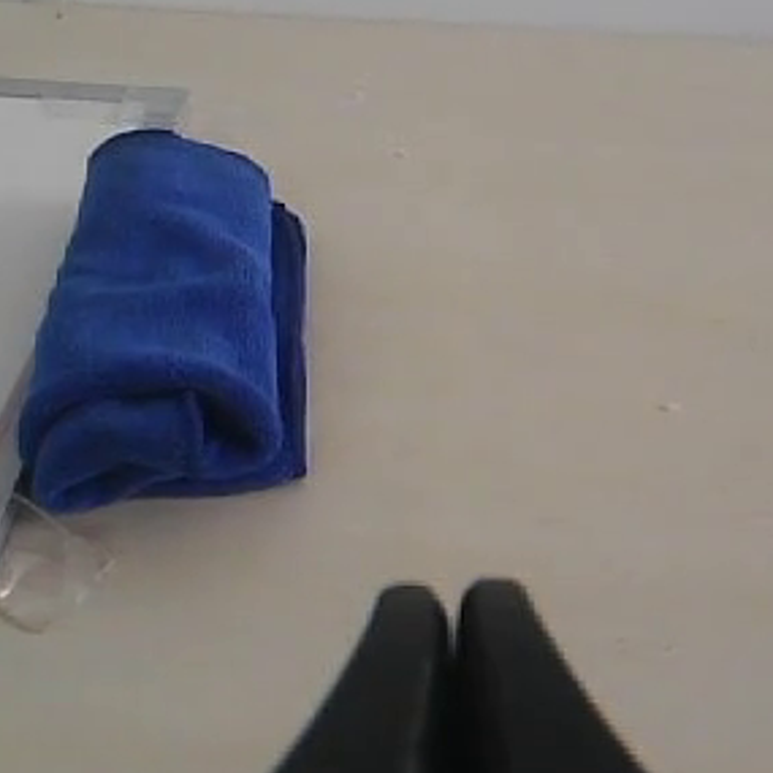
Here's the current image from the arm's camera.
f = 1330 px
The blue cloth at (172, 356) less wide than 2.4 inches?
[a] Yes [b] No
[b]
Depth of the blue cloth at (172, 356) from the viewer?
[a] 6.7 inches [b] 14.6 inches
[b]
